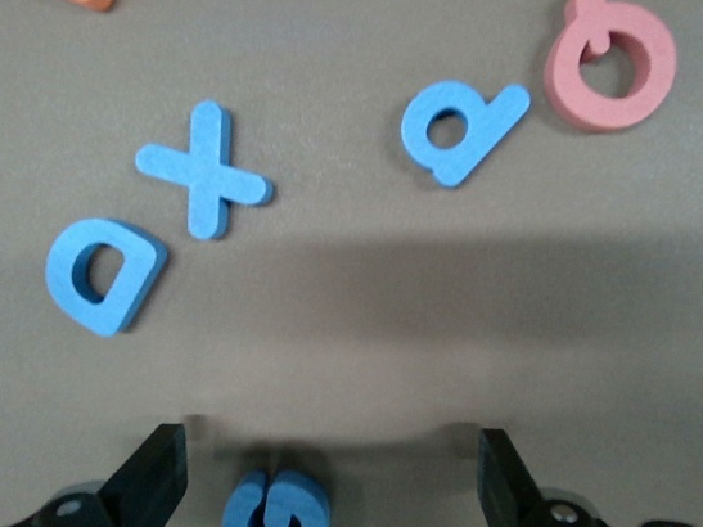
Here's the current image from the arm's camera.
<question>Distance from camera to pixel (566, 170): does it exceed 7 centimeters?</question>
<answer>yes</answer>
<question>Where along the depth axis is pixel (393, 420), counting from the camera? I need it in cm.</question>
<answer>roughly 14.9 centimeters</answer>
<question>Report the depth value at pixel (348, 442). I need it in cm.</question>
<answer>roughly 15.0 centimeters</answer>
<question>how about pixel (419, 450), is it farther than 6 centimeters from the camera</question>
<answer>yes</answer>
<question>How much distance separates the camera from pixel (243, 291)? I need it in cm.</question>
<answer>roughly 14.9 centimeters</answer>
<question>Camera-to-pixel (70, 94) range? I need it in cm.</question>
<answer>roughly 14.8 centimeters</answer>
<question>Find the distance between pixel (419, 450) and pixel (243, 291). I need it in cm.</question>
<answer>roughly 7.1 centimeters</answer>
